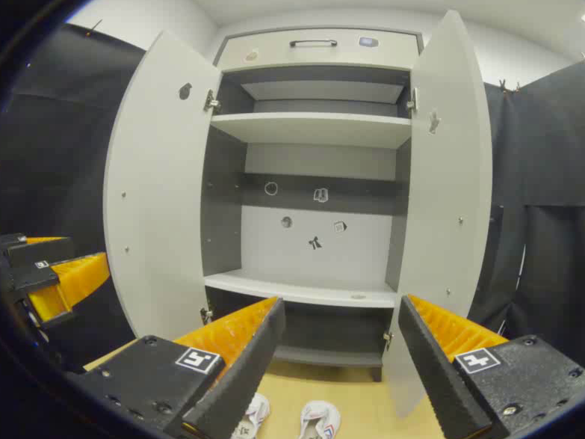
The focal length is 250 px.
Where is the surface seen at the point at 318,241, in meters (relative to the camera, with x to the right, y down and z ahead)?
(0.082, 0.078, 0.753)

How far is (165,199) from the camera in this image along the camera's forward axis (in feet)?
1.395

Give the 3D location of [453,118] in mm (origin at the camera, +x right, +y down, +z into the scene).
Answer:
(205, -151, 233)

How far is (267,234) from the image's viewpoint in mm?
792

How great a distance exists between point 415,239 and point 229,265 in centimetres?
55.9

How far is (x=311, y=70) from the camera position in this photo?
1.643 ft

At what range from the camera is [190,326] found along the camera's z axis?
486 mm

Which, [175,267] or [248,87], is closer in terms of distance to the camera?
[175,267]

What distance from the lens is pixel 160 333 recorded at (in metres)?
0.379

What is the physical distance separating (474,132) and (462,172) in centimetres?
5.8

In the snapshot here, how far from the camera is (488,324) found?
2.687 feet

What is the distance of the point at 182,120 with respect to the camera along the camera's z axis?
429 mm

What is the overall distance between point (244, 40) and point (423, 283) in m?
0.787

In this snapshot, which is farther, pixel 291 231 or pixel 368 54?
pixel 291 231

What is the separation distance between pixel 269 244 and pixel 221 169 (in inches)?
12.59

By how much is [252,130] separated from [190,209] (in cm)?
29.5

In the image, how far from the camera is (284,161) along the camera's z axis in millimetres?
759

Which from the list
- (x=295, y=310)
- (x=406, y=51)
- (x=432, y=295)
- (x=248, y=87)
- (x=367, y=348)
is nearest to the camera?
(x=432, y=295)

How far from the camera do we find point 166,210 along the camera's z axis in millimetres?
433

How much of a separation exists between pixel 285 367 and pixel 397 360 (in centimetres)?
39.1

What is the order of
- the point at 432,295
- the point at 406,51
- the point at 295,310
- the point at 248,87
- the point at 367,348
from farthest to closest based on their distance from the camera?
the point at 295,310, the point at 248,87, the point at 367,348, the point at 406,51, the point at 432,295

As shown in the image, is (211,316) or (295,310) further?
(295,310)

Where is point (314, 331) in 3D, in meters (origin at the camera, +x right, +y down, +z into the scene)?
(0.053, 0.386, 0.651)
